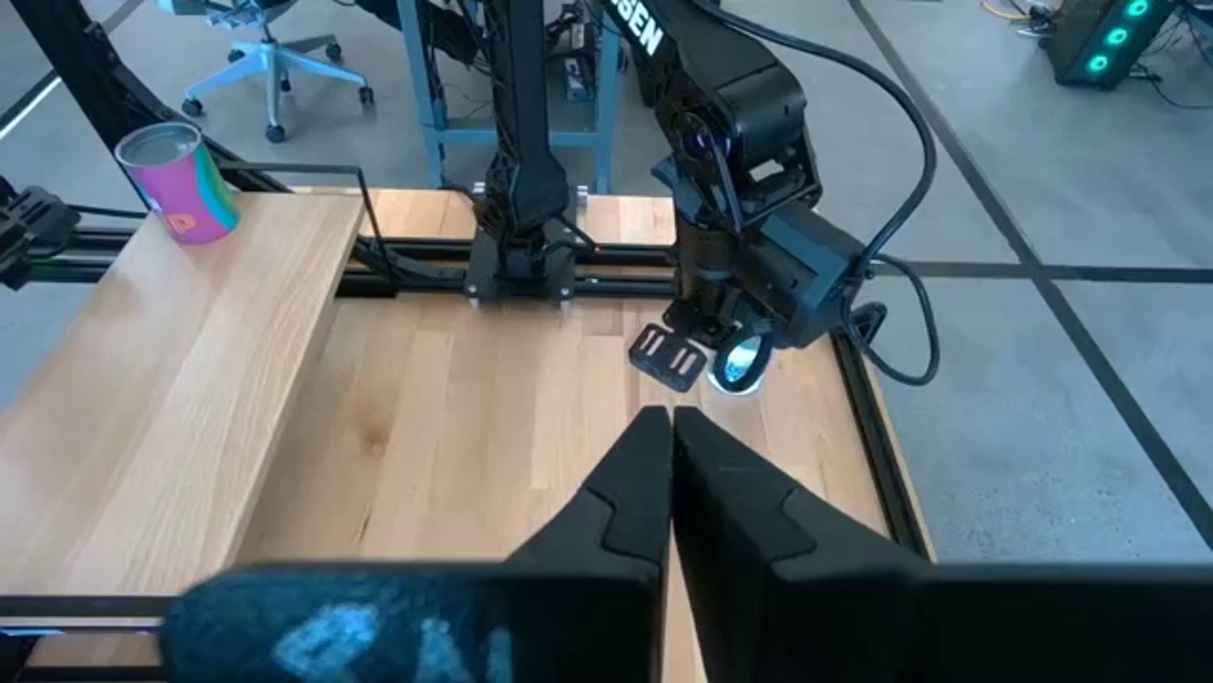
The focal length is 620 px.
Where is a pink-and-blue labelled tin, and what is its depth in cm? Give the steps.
Pixel: (162, 152)
Endpoints: (148, 126), (208, 239)
Size in the image = √((208 − 148)² + (239 − 126)²) = 128 px
True size ≈ 10.7 cm
Depth = focal length × true size / size in the image = 620 × 10.7 / 128 = 51.8 cm
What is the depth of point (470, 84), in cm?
211.0
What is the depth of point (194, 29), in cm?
290.4
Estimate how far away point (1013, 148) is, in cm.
257.3
